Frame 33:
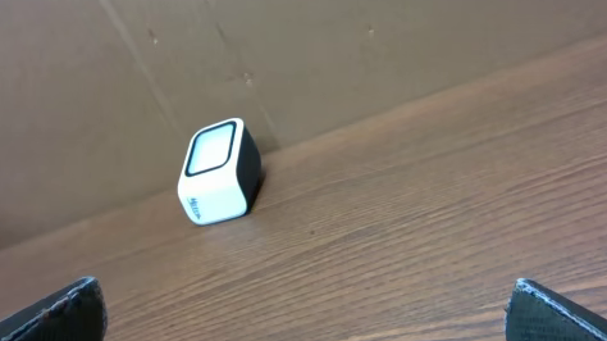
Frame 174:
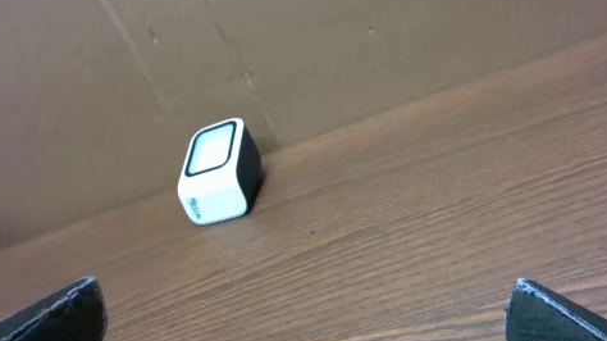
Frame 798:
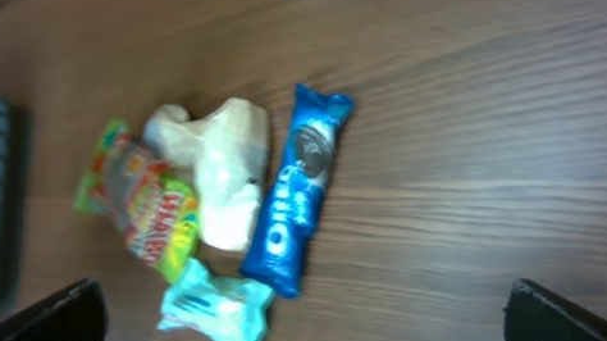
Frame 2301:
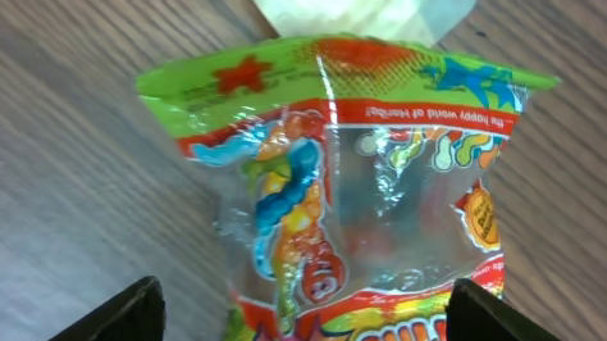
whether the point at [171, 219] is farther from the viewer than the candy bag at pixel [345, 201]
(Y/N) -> Y.
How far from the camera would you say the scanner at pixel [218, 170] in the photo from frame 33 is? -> 52.0 cm.
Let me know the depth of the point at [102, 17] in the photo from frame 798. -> 61.9 cm.
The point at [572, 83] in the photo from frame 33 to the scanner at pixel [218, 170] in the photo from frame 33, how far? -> 43.0 cm.
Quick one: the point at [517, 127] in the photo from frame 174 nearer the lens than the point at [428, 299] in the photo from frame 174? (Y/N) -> N.
